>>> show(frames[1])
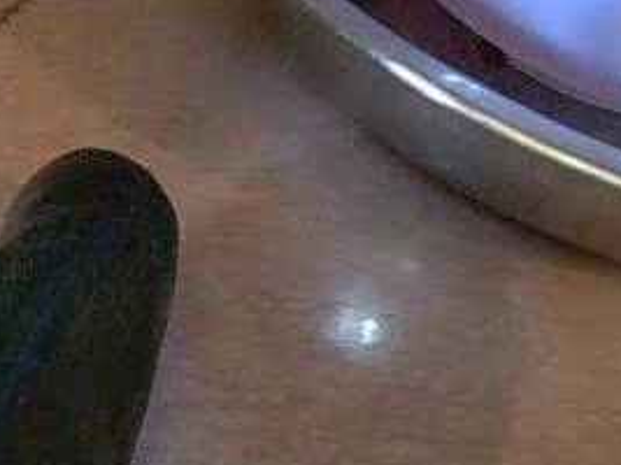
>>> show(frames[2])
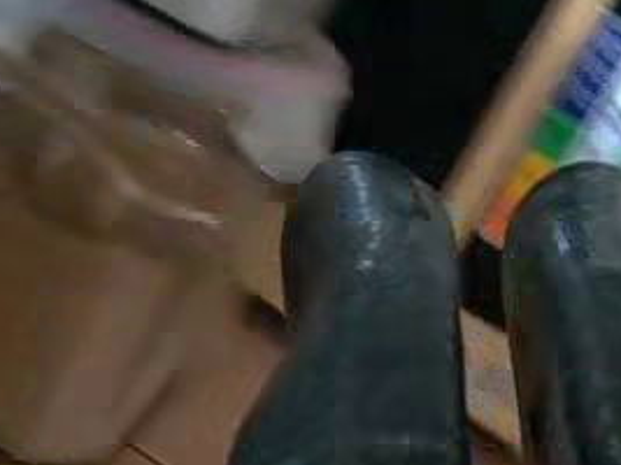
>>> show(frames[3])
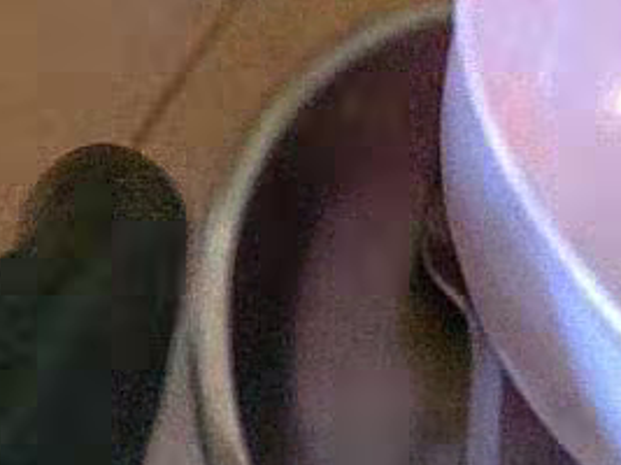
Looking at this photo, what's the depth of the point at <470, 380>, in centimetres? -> 16.5 centimeters
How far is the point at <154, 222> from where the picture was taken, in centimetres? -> 9.4 centimeters
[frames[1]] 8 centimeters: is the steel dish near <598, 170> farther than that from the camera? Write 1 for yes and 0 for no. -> 1
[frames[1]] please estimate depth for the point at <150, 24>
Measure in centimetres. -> 16.2 centimeters
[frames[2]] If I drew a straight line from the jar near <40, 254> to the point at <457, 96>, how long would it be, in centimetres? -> 17.3 centimeters
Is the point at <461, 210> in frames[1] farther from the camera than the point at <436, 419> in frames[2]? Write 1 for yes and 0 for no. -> 1
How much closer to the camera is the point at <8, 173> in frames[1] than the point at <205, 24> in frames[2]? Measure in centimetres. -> 10.7 centimeters
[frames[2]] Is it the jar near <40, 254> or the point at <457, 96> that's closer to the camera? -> the jar near <40, 254>
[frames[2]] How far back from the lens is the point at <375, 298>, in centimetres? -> 7.5 centimeters
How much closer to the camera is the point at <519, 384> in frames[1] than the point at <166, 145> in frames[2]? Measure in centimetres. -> 13.7 centimeters
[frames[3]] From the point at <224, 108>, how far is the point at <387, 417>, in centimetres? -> 8.2 centimeters
